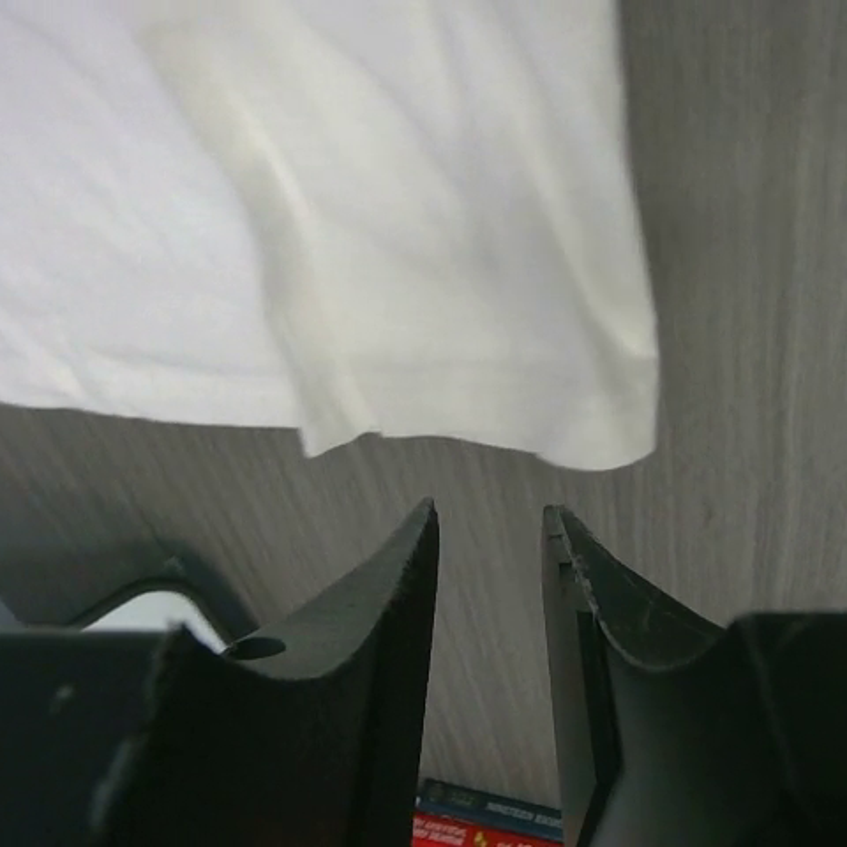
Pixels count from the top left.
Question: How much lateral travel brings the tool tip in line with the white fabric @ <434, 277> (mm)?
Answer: Looks like 18 millimeters to the left.

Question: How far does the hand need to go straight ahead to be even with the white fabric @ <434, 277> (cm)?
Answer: Still 8.6 centimeters.

